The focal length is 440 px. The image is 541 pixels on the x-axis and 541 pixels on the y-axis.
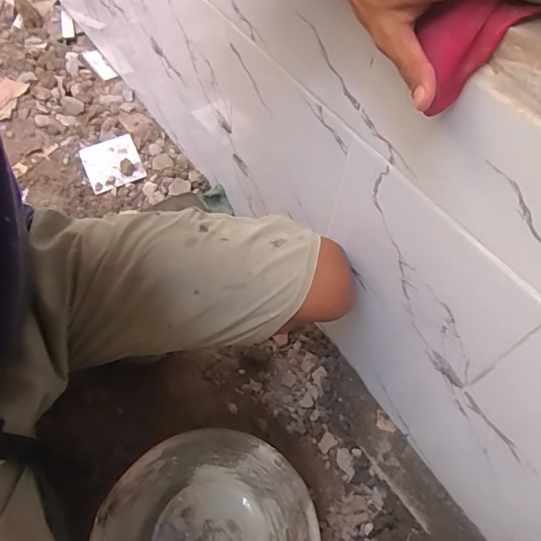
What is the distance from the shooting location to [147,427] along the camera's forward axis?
28.25 inches

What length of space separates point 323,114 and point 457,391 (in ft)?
1.153

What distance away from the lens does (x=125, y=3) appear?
36.61 inches

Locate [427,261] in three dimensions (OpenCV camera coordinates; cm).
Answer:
(16.2, -1.0, 45.8)

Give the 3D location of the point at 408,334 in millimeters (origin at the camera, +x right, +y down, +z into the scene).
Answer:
(170, 79, 546)

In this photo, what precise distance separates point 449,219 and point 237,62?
0.378m

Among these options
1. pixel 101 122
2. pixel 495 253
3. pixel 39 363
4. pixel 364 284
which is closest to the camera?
pixel 495 253

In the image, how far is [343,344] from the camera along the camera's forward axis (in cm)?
73.9

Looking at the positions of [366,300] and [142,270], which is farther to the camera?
[366,300]

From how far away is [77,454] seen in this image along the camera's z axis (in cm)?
68.2

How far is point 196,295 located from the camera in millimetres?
496

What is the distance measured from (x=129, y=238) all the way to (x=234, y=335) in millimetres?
164

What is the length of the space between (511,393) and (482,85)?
11.64 inches

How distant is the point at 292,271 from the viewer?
494mm

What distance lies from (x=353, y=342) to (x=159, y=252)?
1.170 ft

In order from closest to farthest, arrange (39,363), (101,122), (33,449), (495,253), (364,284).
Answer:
(495,253), (39,363), (364,284), (33,449), (101,122)

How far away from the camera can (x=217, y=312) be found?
500 mm

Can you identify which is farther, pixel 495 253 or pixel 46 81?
pixel 46 81

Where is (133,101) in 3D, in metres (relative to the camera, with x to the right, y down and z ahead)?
(-0.349, -0.430, 1.129)

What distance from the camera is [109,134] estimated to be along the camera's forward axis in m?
1.066

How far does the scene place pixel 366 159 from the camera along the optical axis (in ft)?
1.541

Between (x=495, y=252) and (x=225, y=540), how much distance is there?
53.4 cm

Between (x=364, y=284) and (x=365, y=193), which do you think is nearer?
(x=365, y=193)
